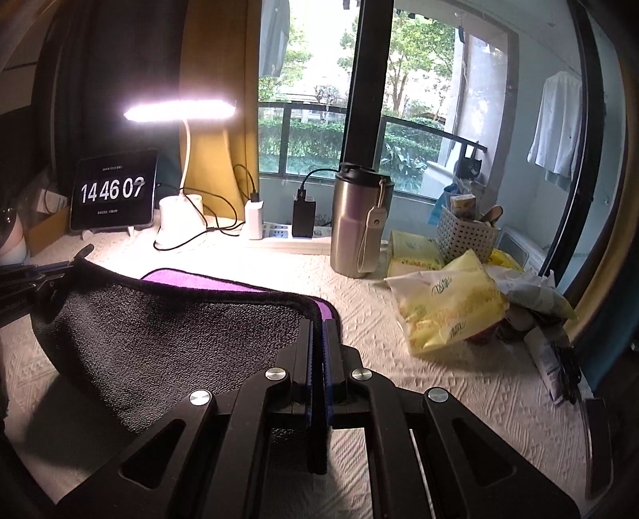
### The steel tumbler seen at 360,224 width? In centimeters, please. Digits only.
8

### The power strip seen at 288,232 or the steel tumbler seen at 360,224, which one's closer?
steel tumbler

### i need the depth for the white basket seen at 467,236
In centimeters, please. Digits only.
36

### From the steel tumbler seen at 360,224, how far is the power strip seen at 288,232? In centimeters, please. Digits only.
16

